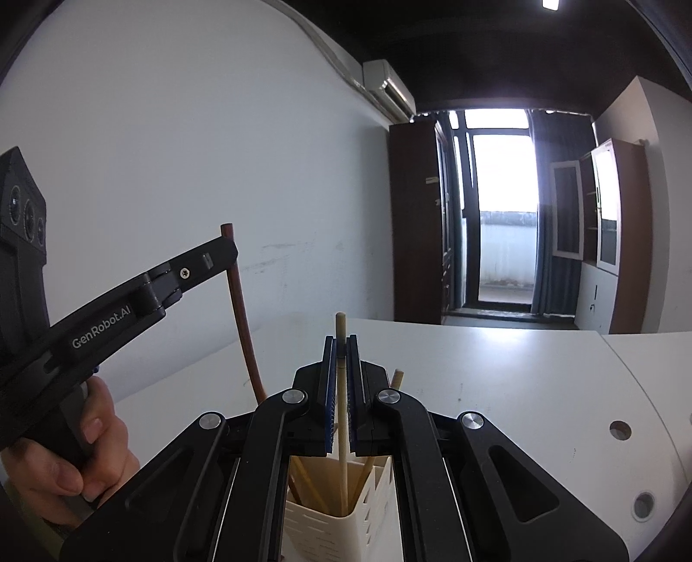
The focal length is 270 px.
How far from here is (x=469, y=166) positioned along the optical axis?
2.650 m

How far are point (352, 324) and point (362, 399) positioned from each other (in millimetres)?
812

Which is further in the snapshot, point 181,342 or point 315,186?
point 315,186

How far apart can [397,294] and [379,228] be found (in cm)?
66.0

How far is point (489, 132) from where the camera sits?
2.392 metres

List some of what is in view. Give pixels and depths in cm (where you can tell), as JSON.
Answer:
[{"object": "brown chopstick", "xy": [242, 315], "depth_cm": 14.0}, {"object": "white wall", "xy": [172, 172], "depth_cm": 61.5}, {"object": "light wooden chopstick", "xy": [341, 432]}, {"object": "white table", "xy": [519, 389], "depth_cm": 43.3}, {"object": "cream holder", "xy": [346, 531]}]

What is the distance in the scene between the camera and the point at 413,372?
571mm

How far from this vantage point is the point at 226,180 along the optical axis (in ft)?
2.626

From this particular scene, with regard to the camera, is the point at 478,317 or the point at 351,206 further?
the point at 478,317

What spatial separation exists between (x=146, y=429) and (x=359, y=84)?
2088mm

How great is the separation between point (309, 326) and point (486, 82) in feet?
9.267

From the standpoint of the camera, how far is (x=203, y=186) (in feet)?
2.368

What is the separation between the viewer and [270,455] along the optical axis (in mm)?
56

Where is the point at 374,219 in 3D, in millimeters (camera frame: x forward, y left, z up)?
(1883, -205, 457)

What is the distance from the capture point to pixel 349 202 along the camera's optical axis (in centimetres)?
155.9

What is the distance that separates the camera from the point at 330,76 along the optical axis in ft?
4.136

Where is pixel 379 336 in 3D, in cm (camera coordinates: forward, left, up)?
(77.4, -9.9, -15.8)

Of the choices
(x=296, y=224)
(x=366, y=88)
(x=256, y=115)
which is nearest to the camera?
(x=256, y=115)
